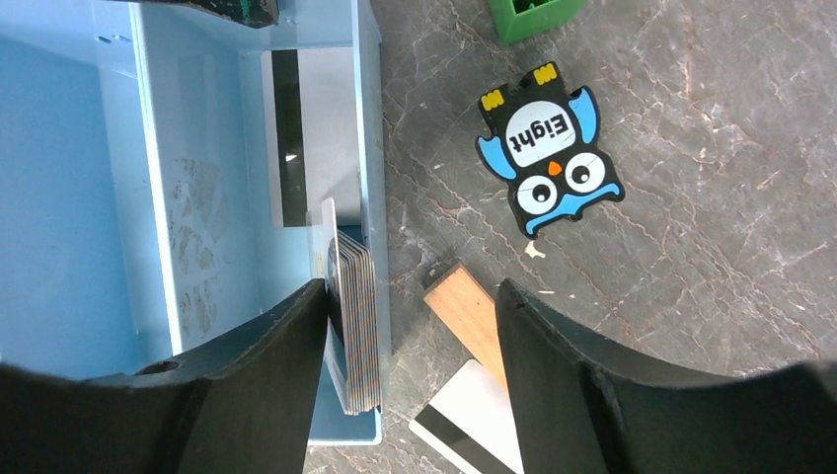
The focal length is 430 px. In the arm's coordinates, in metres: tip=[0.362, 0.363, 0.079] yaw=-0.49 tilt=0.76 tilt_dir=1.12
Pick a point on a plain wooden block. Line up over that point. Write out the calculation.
Plain wooden block: pixel (457, 298)
Going straight down, the gripper lands at: (418, 253)
Error right in the picture: about 0.020 m
Error up in the picture: about -0.020 m
Picture right, in the arm's axes = (cos(yaw), sin(yaw)) = (cos(-0.49), sin(-0.49)) = (0.882, -0.471)
Picture up, in the arm's axes = (-sin(yaw), cos(yaw)) = (0.471, 0.882)
Move = error right * picture right + error up * picture up = 0.020 * (0.882, -0.471) + (-0.020) * (0.471, 0.882) = (0.008, -0.027) m
Target = tip + move = (0.362, 0.363) + (0.008, -0.027) = (0.370, 0.336) m
Distance to move = sqrt(0.008^2 + (-0.027)^2) = 0.028 m
Lined up before the move (within 0.02 m)? 0.028 >= 0.02, so no
